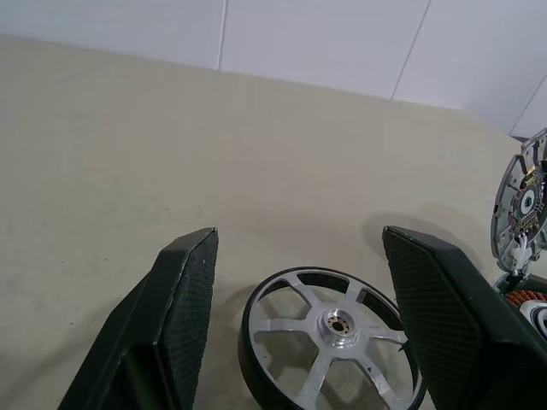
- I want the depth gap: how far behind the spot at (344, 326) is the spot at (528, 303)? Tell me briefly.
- The spot at (528, 303) is farther by 0.048 m.
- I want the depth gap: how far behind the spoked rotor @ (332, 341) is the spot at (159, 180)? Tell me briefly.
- The spot at (159, 180) is farther by 0.128 m.
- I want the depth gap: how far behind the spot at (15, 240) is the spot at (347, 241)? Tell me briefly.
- The spot at (347, 241) is farther by 0.067 m.
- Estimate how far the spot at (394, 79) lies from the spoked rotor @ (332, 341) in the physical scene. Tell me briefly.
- Best guess: 0.720 m.
